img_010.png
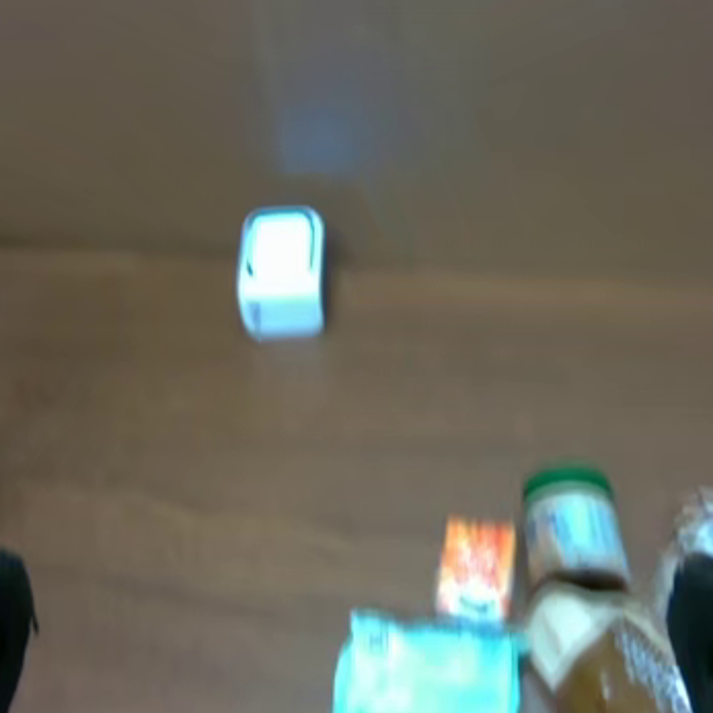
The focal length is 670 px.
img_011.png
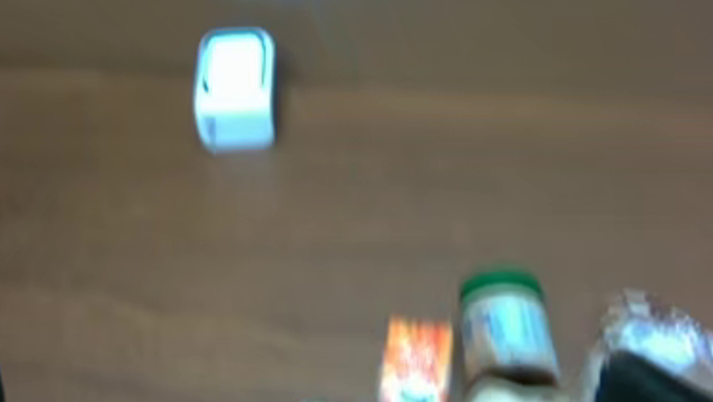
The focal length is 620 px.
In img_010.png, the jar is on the right.
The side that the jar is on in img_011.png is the right.
